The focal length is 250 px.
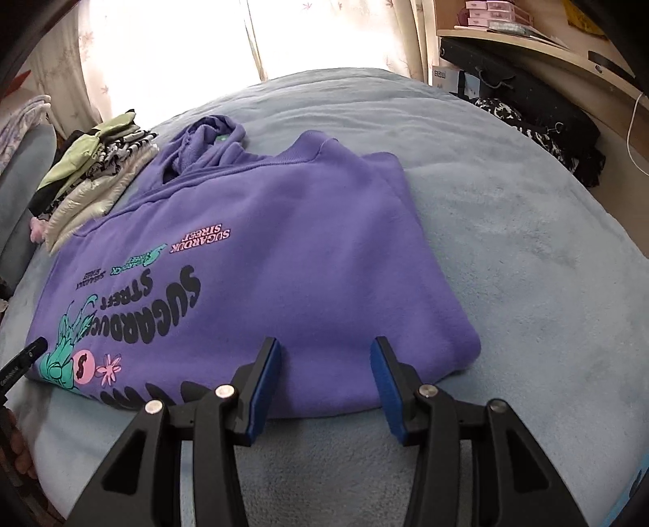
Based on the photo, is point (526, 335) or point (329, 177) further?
point (329, 177)

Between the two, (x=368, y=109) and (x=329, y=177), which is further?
(x=368, y=109)

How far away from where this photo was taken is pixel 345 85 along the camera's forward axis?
550 mm

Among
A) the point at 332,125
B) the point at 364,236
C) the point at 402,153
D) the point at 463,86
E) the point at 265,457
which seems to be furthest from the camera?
the point at 463,86

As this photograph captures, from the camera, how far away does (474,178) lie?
215 millimetres

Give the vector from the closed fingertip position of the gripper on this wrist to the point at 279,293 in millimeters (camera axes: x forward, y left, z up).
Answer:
(2, 26, 29)

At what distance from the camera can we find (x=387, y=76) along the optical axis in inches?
25.47

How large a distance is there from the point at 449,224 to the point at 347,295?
0.367ft

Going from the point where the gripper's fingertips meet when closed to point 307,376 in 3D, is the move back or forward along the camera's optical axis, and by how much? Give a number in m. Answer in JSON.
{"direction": "back", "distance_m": 0.021}

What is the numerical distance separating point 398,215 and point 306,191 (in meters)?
0.08

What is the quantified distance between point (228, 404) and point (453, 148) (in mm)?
353

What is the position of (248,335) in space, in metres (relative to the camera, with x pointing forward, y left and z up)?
(0.120, 0.040, -0.029)

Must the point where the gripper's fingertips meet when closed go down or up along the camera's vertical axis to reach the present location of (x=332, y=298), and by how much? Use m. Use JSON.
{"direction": "up", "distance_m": 0.026}

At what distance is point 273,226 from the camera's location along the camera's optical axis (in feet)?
0.53

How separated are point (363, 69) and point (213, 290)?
1.14 meters

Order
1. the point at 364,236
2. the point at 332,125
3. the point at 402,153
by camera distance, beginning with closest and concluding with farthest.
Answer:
1. the point at 364,236
2. the point at 402,153
3. the point at 332,125

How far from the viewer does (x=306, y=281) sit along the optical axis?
133 millimetres

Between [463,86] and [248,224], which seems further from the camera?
[463,86]

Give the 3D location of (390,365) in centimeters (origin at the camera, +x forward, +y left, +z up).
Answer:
(9.0, -2.5, -3.3)

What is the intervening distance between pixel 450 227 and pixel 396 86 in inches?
23.84

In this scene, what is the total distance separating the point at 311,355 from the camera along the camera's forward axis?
114mm

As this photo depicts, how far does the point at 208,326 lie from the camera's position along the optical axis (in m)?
0.12

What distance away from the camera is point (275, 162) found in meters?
0.24

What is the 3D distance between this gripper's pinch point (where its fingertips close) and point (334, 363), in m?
0.02

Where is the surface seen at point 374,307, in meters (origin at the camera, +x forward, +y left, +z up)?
(0.121, -0.024, -0.014)

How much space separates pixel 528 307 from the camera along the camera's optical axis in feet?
0.39

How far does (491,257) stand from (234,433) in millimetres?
181
